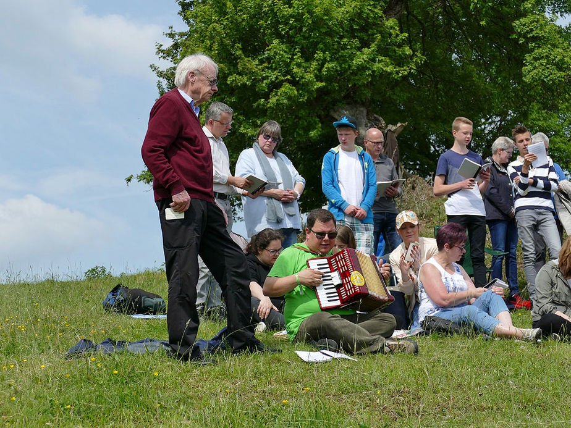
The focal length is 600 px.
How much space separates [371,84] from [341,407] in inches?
708

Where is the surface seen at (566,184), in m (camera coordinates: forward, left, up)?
(8.95, -4.18, 0.44)

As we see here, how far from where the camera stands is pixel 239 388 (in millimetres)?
4344

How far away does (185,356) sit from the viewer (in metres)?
4.89

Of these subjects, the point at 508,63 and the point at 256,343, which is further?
the point at 508,63

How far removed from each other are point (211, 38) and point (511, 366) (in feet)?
58.3

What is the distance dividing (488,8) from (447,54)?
4.01m

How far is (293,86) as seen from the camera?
61.2 ft

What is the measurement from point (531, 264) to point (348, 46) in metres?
12.2

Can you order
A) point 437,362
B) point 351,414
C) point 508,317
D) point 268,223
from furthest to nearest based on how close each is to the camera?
point 268,223
point 508,317
point 437,362
point 351,414

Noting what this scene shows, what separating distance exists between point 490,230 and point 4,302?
7.60 m

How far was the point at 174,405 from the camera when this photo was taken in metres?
4.01

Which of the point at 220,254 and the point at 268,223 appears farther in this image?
the point at 268,223

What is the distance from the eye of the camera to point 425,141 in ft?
83.7

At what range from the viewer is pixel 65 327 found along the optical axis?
6.81 meters

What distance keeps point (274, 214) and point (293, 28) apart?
12794mm

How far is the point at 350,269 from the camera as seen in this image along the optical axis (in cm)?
580

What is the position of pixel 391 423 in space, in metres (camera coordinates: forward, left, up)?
(3.89, -0.68, -1.35)

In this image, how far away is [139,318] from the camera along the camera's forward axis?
7.82 m

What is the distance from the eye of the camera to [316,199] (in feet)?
76.9

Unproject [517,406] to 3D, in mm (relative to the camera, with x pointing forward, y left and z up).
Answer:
(4219, -1625, -1346)

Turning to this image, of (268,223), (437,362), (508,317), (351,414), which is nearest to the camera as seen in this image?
(351,414)

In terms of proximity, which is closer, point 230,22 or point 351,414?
point 351,414
